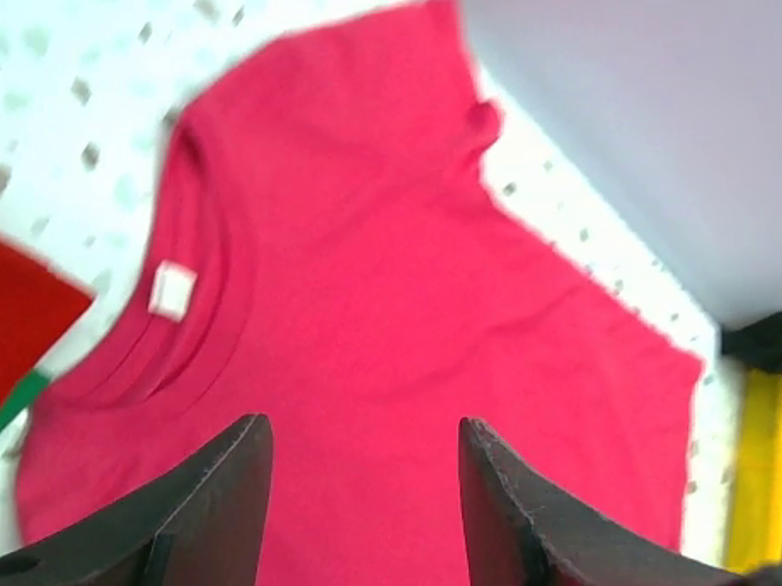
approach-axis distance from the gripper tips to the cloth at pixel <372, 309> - 24.0 centimeters
